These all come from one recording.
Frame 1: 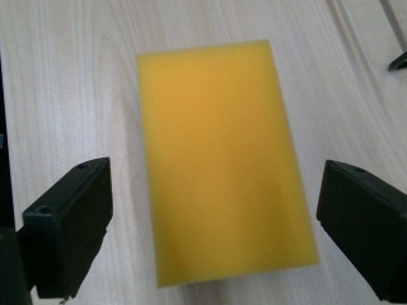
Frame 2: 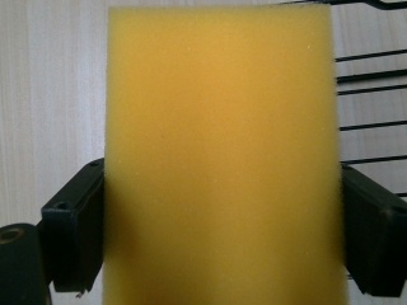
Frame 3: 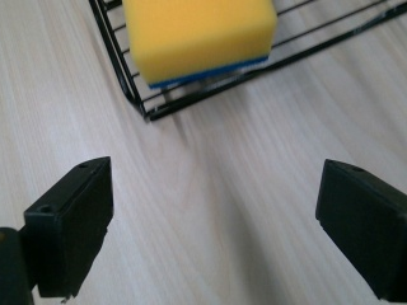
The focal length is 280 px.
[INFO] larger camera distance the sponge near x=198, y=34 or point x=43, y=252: the sponge near x=198, y=34
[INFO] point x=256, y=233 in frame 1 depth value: 0.12 metres
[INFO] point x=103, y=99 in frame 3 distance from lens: 0.20 metres
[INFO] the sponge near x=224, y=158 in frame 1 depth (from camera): 0.13 metres
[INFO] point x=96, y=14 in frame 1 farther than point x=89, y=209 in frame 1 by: 0.11 metres
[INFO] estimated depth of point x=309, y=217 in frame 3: 0.17 metres
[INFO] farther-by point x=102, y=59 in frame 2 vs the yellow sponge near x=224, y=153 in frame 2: 0.12 metres
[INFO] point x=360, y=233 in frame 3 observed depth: 0.08 metres
